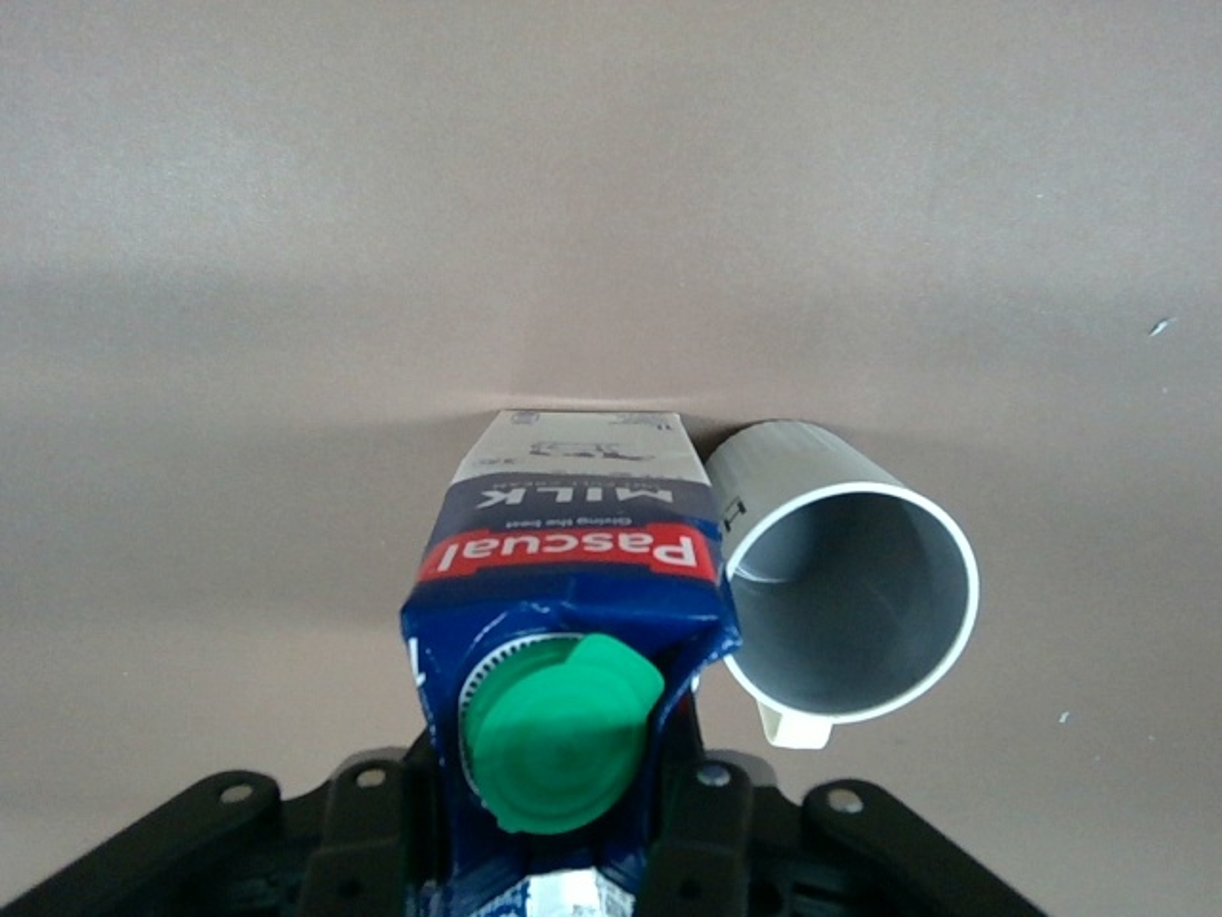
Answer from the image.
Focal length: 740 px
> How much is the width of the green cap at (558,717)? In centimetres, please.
3.3cm
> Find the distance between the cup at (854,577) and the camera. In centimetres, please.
30.0cm
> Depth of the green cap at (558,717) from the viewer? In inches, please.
4.5in
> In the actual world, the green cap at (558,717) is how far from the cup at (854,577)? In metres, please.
0.213m
